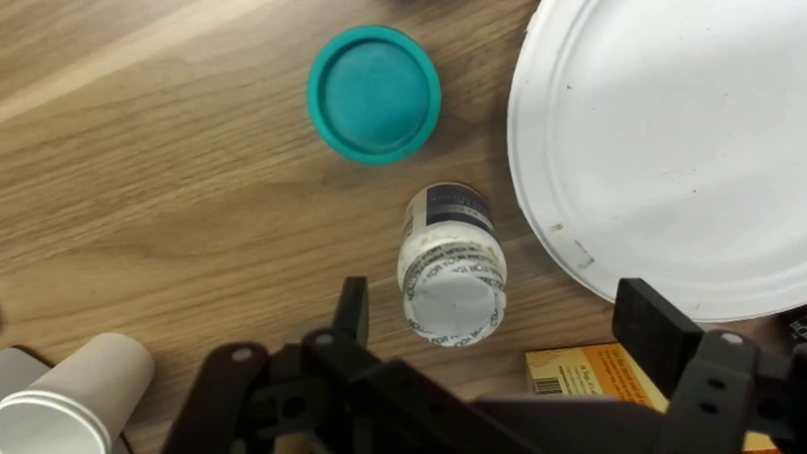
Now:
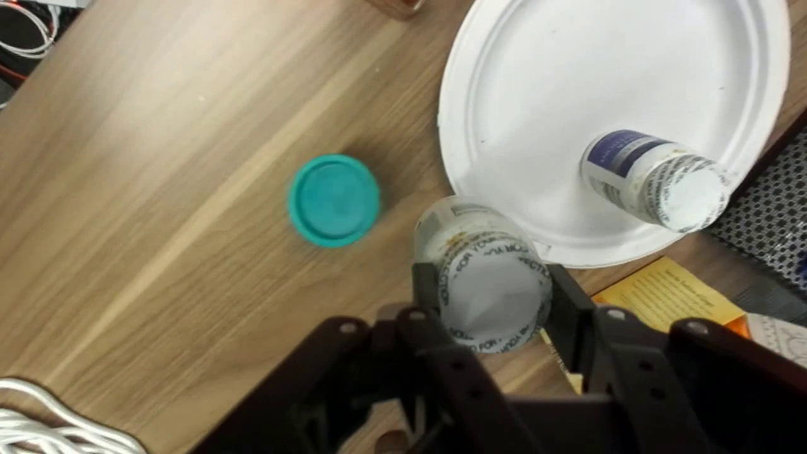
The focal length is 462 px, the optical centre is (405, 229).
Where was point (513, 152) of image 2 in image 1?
[599, 118]
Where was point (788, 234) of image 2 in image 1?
out of view
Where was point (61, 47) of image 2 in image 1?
out of view
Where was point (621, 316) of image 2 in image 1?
on the gripper
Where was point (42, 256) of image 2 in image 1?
out of view
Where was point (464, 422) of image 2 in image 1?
on the gripper
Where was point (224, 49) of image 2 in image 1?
out of view
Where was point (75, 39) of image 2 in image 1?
out of view
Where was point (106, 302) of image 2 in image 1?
[2, 94]
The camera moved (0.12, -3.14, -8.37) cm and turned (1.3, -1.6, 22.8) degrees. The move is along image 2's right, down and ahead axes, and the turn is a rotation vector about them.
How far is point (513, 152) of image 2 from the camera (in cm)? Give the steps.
In image 1: (599, 118)
Lens distortion: small
With the camera's turn undone = (599, 118) rotated by (-1.3, 1.6, -22.8) degrees = (556, 59)
Parallax in y = 59 − 152 = -93 px
Pixels from centre = 59 − 229 = -170 px
Depth = (focal length × move down − pixels from centre × move ahead) / parallax = (462 × (-3.14) − (-170) × (-8.37)) / (-93) = (-1450.68 − 1422.9) / (-93) = -2873.58 / (-93) = 30.9 cm
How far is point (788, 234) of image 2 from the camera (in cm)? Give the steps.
In image 1: out of view, so can't triangulate
Depth ≈ 28.1 cm
